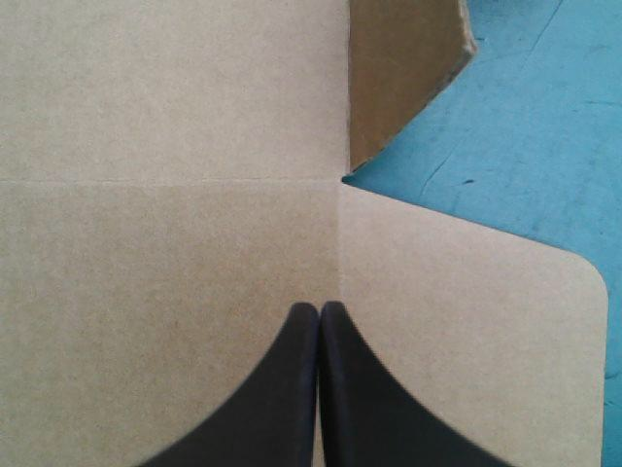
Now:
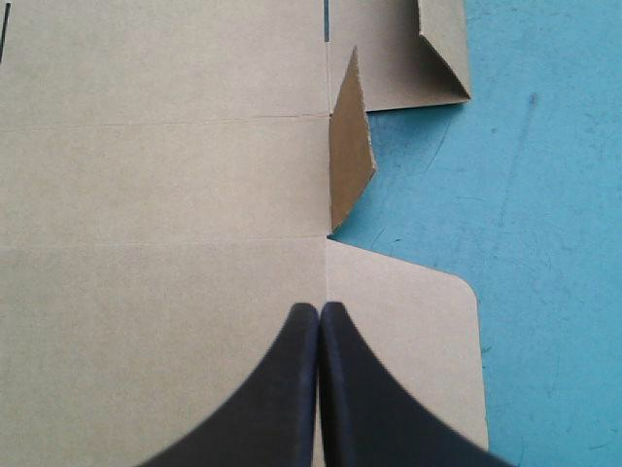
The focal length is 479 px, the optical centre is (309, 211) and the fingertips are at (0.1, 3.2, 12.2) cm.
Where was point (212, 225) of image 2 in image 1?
[137, 151]
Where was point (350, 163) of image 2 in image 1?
[397, 38]
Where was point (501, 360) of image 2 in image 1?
out of view
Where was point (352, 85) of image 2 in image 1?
out of view
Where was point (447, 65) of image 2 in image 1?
out of view
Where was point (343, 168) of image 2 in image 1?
[380, 48]
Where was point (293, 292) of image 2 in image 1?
[281, 275]
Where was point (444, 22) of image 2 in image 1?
out of view
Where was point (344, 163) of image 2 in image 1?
[383, 38]
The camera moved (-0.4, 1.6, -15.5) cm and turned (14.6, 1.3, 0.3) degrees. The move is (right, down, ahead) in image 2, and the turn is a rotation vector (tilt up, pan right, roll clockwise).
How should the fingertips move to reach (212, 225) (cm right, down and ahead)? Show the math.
Same point in image 1: (137, 151)
Lens distortion: small
Corrected for the turn = (137, 151) rotated by (-14.6, -1.3, -0.3) degrees = (124, 275)
Parallax in x = 124 - 212 = -88 px
Pixels from centre = 124 - 309 = -185 px
Depth = (focal length · move right - pixels from centre · move ahead) / parallax = (479 · (-0.4) - (-185) · (-15.5)) / (-88) = (-191.6 - 2867.5) / (-88) = -3059.1 / (-88) = 34.8 cm
Right of the camera = (x - centre x) · depth / focal length = (212 - 309) · 34.8 / 479 = -7.0 cm
Down from the camera = (y - centre y) · depth / focal length = (225 - 211) · 34.8 / 479 = 1.0 cm
Offset = (right, down, depth) - fingertips = (-7.0, 1.0, 34.8) - (0.1, 3.2, 12.2) = (-7.1, -2.2, 22.6) cm
If I closed now, would that point be between the fingertips? no
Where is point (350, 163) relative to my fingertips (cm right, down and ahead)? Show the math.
Same point in image 1: (397, 38)
Lens distortion: small
Corrected for the turn = (397, 38) rotated by (-14.6, -1.3, -0.3) degrees = (381, 167)
Parallax in x = 381 - 350 = 31 px
Pixels from centre = 381 - 309 = 72 px
Depth = (focal length · move right - pixels from centre · move ahead) / parallax = (479 · (-0.4) - 72 · (-15.5)) / 31 = (-191.6 - (-1116)) / 31 = 924.4 / 31 = 29.8 cm
Right of the camera = (x - centre x) · depth / focal length = (350 - 309) · 29.8 / 479 = 2.6 cm
Down from the camera = (y - centre y) · depth / focal length = (163 - 211) · 29.8 / 479 = -3.0 cm
Offset = (right, down, depth) - fingertips = (2.6, -3.0, 29.8) - (0.1, 3.2, 12.2) = (2.5, -6.2, 17.6) cm
If I closed now, would that point be between the fingertips? no
